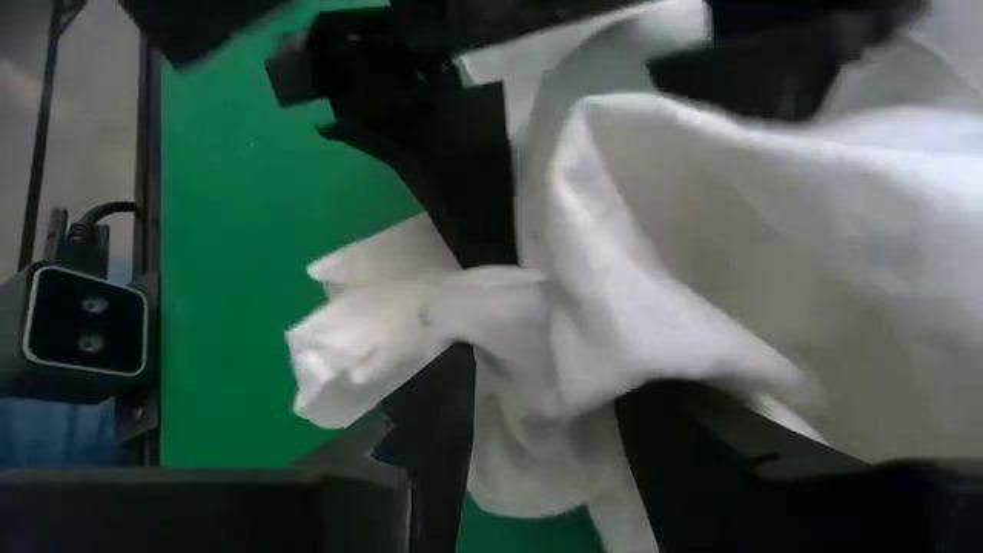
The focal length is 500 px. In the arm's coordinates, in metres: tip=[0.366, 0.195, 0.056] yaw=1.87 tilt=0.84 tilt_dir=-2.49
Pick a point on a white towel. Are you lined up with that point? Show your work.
White towel: pixel (538, 384)
Where the gripper would land, going straight down: (542, 363)
Error right in the picture: about -0.002 m
Error up in the picture: about -0.004 m
Picture right, in the arm's axes = (cos(yaw), sin(yaw)) = (cos(1.87), sin(1.87)) = (-0.295, 0.956)
Picture up, in the arm's axes = (-sin(yaw), cos(yaw)) = (-0.956, -0.295)
Move = error right * picture right + error up * picture up = -0.002 * (-0.295, 0.956) + (-0.004) * (-0.956, -0.295) = (0.004, -0.001) m
New position = tip + move = (0.366, 0.195) + (0.004, -0.001) = (0.370, 0.194) m
Distance to move = sqrt(0.004^2 + (-0.001)^2) = 0.004 m
Lined up (within 0.02 m)? 0.004 < 0.02, so yes
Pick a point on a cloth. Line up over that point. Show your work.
Cloth: pixel (738, 231)
Where the gripper would land, going straight down: (542, 363)
Error right in the picture: about 0.043 m
Error up in the picture: about 0.020 m
Picture right, in the arm's axes = (cos(yaw), sin(yaw)) = (cos(1.87), sin(1.87)) = (-0.295, 0.956)
Picture up, in the arm's axes = (-sin(yaw), cos(yaw)) = (-0.956, -0.295)
Move = error right * picture right + error up * picture up = 0.043 * (-0.295, 0.956) + 0.020 * (-0.956, -0.295) = (-0.032, 0.035) m
New position = tip + move = (0.366, 0.195) + (-0.032, 0.035) = (0.334, 0.230) m
Distance to move = sqrt((-0.032)^2 + 0.035^2) = 0.047 m
Already lined up (within 0.02 m)? 0.047 >= 0.02, so no
